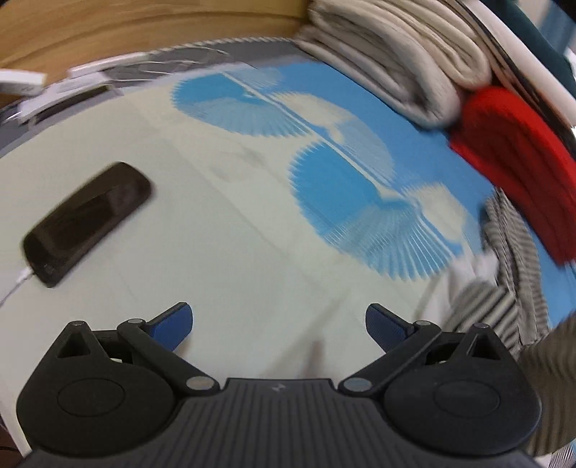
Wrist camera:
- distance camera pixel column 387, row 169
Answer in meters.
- 0.422 m.
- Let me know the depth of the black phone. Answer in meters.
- 0.227 m.
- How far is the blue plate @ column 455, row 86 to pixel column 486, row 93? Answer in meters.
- Not found.
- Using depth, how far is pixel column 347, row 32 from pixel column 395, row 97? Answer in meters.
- 0.251 m.
